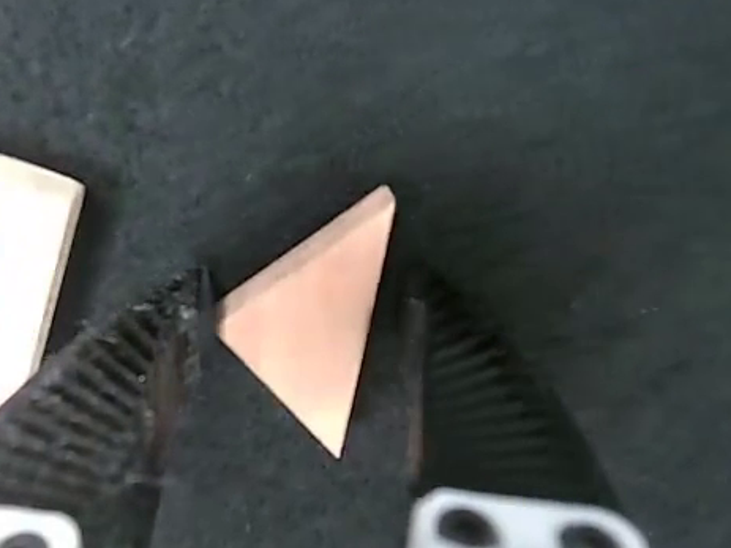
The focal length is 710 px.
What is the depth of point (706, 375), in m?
0.120
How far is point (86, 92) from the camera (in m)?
0.108
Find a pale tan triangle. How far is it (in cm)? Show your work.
Pixel: (310, 332)
Edges: (230, 292), (370, 324)
Size in the image = sqrt((370 - 230)^2 + (324 - 292)^2) = 144 px
Actual size ≈ 2.4 cm
Depth = focal length * actual size / size in the image = 710 * 2.4 / 144 = 11.8 cm
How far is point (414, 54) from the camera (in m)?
0.104
